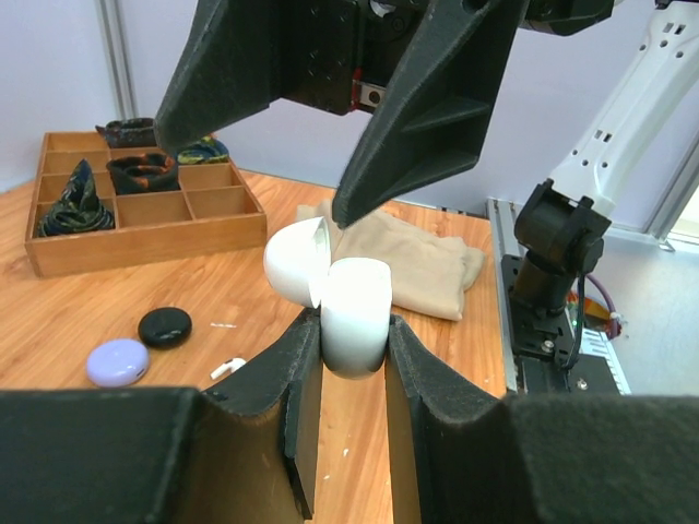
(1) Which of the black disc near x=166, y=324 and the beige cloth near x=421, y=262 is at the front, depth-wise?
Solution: The black disc.
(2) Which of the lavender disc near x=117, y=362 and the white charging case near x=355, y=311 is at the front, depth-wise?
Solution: The white charging case.
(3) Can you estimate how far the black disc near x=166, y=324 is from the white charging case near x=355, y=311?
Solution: 34.9 centimeters.
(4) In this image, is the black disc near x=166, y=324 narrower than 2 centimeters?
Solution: No.
